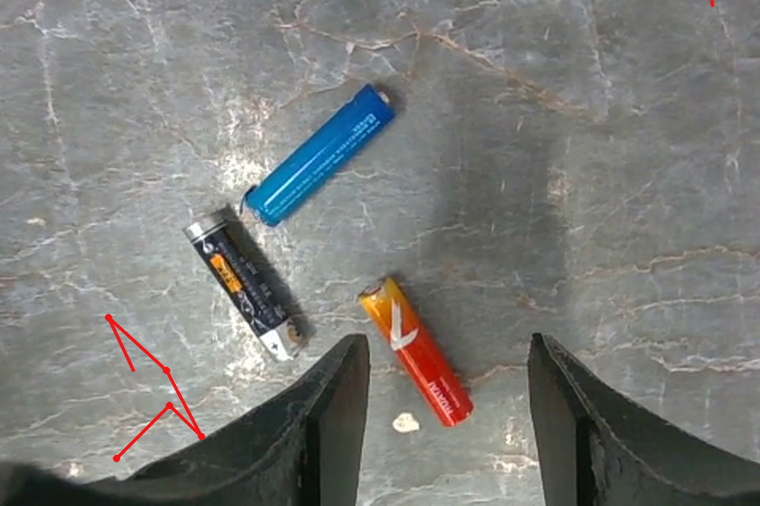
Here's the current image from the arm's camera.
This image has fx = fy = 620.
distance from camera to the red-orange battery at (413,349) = 0.162 m
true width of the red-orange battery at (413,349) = 0.010 m
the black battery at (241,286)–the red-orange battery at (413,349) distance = 0.046 m
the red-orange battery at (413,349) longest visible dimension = 0.043 m
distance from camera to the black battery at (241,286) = 0.156 m
